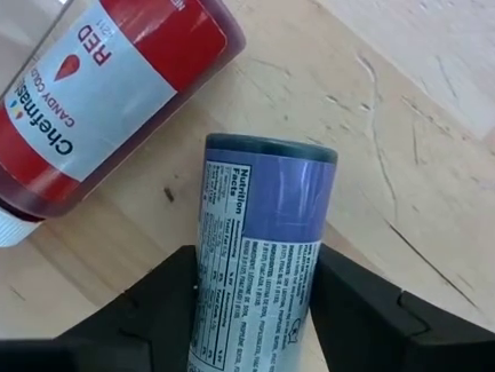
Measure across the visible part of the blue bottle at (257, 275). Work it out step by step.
Physical span ~ 2.9 cm
Edges: (198, 270), (313, 281)
Span in pixels = sqrt((313 - 198)**2 + (281 - 270)**2) = 116 px
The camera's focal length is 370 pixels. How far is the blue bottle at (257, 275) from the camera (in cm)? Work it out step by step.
Depth = focal length * physical span / span in pixels = 370 * 2.9 / 116 = 9.2 cm
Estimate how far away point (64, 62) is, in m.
0.088
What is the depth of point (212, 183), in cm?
9.0
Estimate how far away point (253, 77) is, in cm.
11.5
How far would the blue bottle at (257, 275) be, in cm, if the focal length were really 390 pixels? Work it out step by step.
Depth = focal length * physical span / span in pixels = 390 * 2.9 / 116 = 9.8 cm
